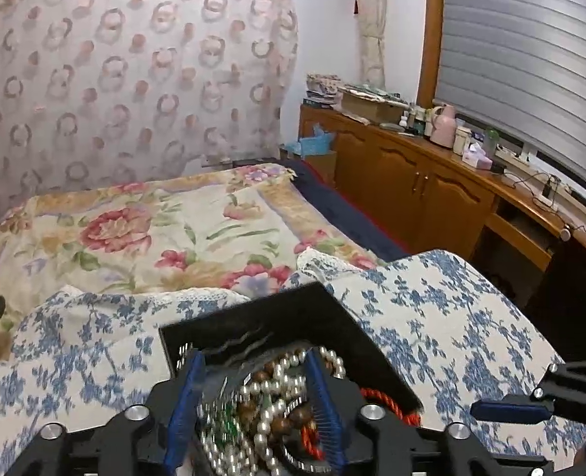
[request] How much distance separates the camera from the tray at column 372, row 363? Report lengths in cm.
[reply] Roughly 18.7 cm.
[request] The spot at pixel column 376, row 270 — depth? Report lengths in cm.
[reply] Roughly 35.0 cm.
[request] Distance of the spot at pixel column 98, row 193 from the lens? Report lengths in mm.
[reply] Somewhere near 1049 mm.
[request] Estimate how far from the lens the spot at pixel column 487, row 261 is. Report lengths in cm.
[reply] I'd say 129.0 cm.
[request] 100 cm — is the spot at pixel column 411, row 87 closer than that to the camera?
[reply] nope
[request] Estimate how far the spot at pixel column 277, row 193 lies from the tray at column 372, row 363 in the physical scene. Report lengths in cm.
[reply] ~102.4 cm
